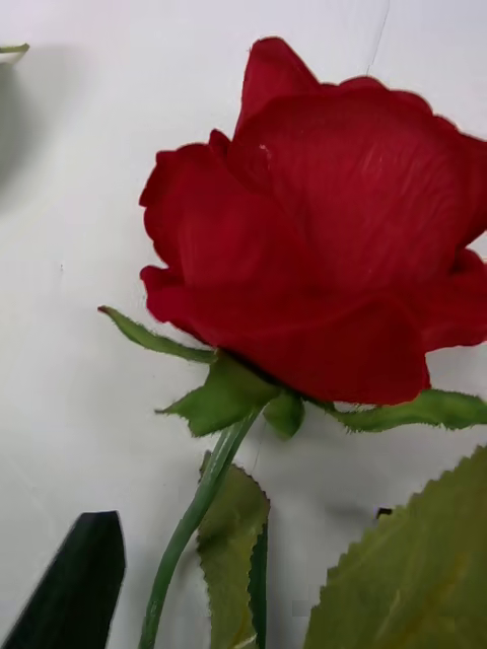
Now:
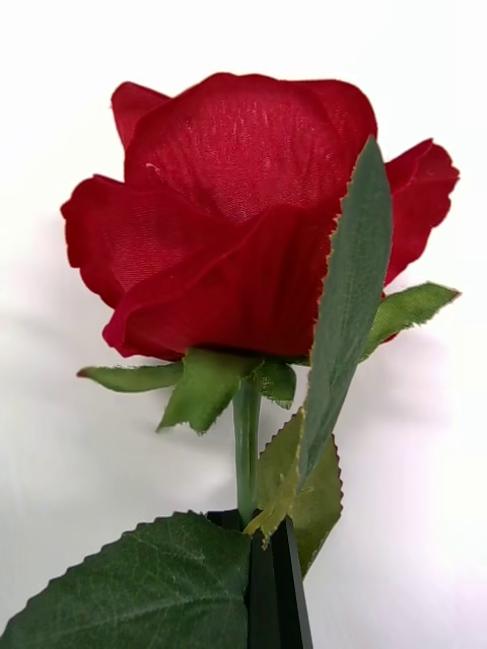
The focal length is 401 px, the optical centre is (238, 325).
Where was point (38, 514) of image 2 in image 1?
out of view
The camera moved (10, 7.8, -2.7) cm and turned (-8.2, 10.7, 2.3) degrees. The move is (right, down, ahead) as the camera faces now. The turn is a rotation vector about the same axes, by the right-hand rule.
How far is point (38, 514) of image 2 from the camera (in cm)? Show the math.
Same point in image 1: out of view, so can't triangulate
Depth by eye: about 13.9 cm
